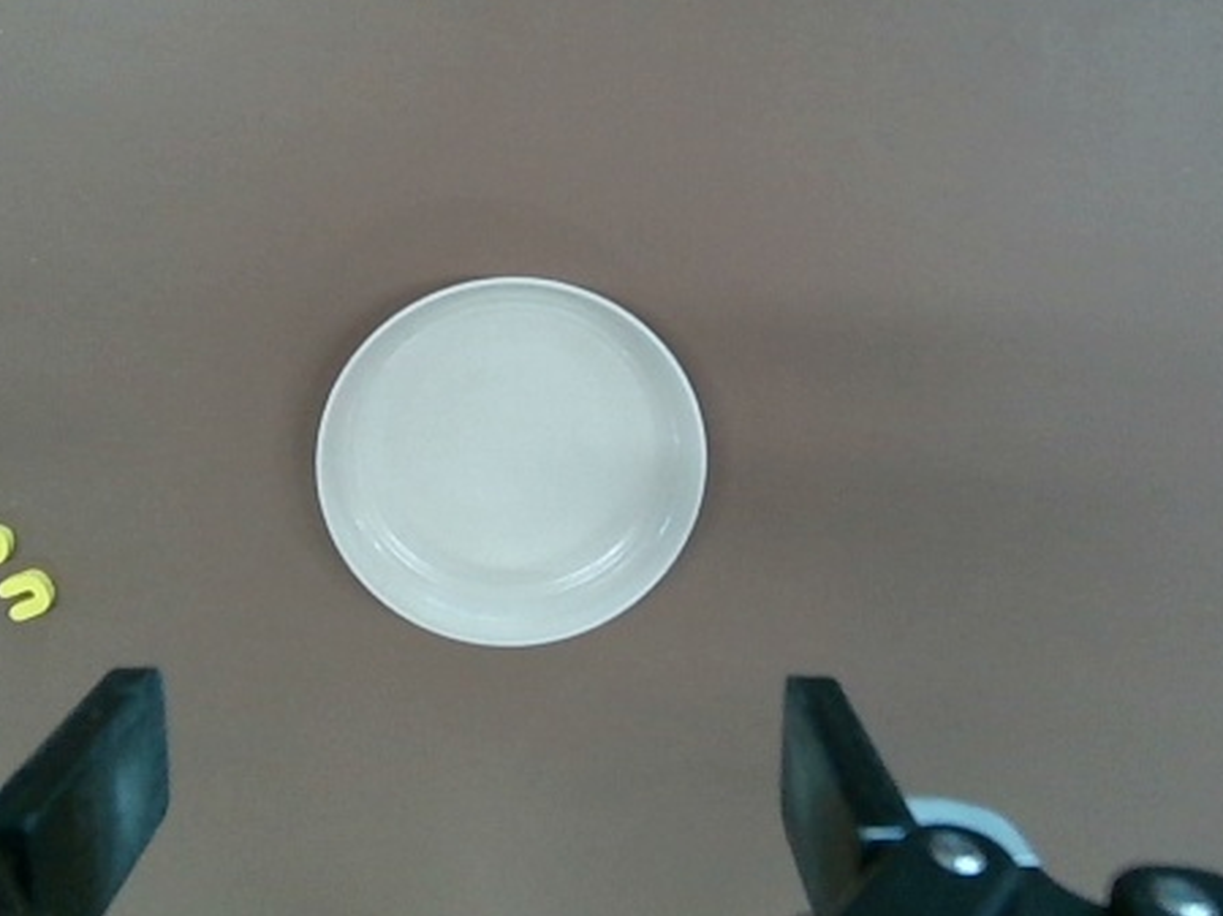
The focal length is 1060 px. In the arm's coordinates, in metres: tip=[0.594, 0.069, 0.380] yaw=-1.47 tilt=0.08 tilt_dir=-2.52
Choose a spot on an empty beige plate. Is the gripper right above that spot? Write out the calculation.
Empty beige plate: at (512, 460)
Where the gripper would land: (492, 298)
Error right in the picture: about 0.009 m
Error up in the picture: about -0.089 m
Picture right, in the arm's axes = (cos(yaw), sin(yaw)) = (cos(-1.47), sin(-1.47)) = (0.101, -0.995)
Picture up, in the arm's axes = (-sin(yaw), cos(yaw)) = (0.995, 0.101)
Move = error right * picture right + error up * picture up = 0.009 * (0.101, -0.995) + (-0.089) * (0.995, 0.101) = (-0.088, -0.018) m
Target = tip + move = (0.594, 0.069) + (-0.088, -0.018) = (0.506, 0.051) m
Distance to move = sqrt((-0.088)^2 + (-0.018)^2) = 0.090 m
Lined up (within 0.02 m)? 0.090 >= 0.02, so no
